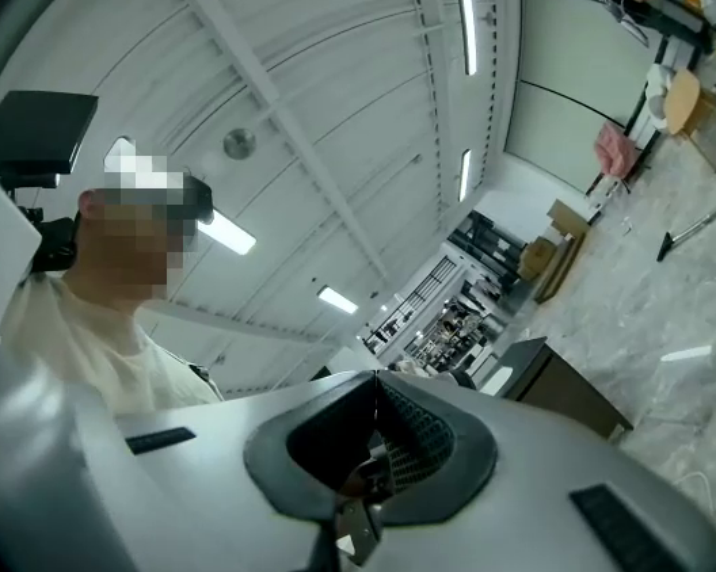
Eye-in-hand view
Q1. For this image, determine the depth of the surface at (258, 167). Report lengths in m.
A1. 1.446 m

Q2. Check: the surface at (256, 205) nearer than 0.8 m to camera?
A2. No

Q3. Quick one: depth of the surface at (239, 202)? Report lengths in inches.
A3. 60.9 in

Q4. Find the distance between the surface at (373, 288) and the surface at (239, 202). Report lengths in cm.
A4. 299.8 cm

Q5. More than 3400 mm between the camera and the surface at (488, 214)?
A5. Yes

